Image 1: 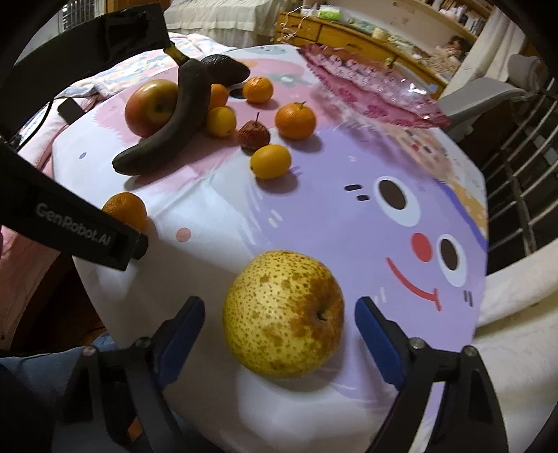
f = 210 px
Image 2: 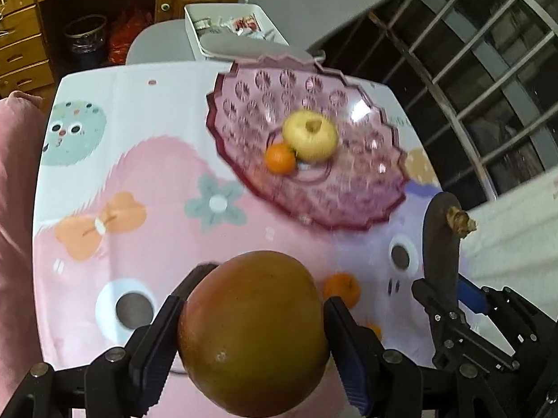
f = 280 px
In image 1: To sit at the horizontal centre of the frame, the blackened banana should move right.
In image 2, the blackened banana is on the right.
